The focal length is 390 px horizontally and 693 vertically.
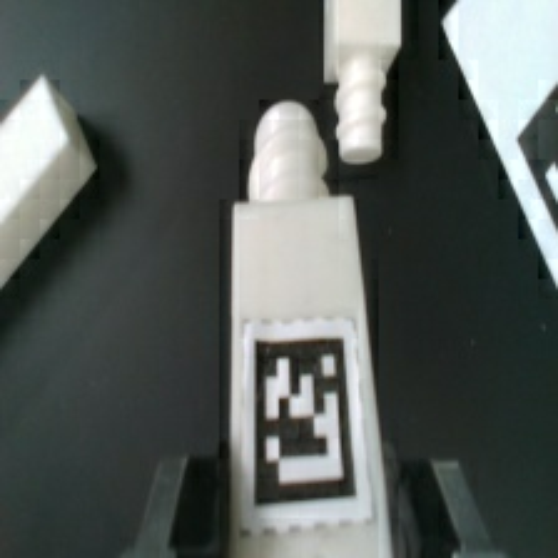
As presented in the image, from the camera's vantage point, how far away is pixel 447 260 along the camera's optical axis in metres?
0.207

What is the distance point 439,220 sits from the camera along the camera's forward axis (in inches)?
8.16

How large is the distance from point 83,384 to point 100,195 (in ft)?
0.175

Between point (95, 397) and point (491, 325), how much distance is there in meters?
0.202

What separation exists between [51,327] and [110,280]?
1.22 inches

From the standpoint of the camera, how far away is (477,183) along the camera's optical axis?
0.209 meters

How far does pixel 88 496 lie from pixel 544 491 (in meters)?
0.231

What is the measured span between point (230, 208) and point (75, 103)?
0.083 metres

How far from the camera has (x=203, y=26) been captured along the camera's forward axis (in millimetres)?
205

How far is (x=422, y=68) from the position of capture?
0.690ft

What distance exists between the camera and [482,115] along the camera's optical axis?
0.211m

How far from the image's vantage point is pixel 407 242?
0.206 meters

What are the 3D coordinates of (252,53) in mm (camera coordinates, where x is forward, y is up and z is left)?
(205, 65, 16)

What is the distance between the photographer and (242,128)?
0.667 ft

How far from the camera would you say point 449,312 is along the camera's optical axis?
20.5 centimetres

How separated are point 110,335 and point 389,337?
0.140 metres

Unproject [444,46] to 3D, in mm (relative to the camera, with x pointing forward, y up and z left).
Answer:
(212, 69, -87)

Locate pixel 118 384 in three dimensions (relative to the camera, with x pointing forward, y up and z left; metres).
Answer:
(0.195, -0.031, 0.081)
